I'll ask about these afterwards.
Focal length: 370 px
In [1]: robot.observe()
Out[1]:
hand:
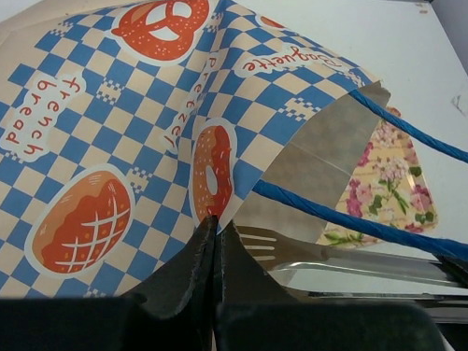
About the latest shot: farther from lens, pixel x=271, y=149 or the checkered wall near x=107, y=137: checkered wall near x=107, y=137
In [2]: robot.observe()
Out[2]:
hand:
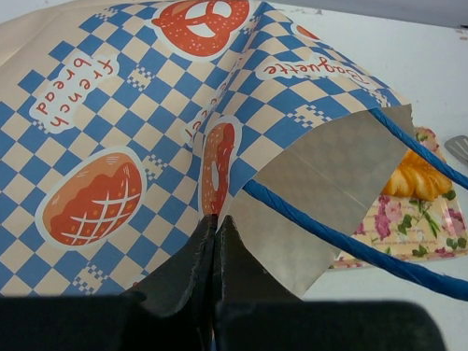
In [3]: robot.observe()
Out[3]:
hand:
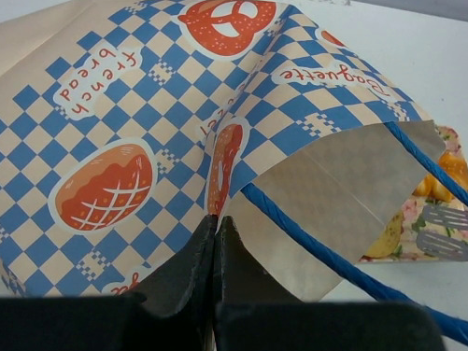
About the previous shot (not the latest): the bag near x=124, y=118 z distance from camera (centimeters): 20.7
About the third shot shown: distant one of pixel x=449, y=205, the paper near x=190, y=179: pixel x=449, y=205
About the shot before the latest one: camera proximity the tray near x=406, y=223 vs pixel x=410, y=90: tray near x=406, y=223
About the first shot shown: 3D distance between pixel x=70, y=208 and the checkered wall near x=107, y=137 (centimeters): 4.9
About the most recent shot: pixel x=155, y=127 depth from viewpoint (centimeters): 20.0
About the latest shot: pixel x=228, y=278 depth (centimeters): 8.7
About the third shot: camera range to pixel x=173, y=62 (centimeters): 20.6
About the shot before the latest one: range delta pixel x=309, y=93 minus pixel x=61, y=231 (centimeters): -4.2
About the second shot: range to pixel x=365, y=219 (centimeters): 49.6
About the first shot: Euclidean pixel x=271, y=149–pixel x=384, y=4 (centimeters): 74.5
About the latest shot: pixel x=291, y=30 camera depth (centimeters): 19.2
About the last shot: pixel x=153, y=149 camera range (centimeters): 19.7
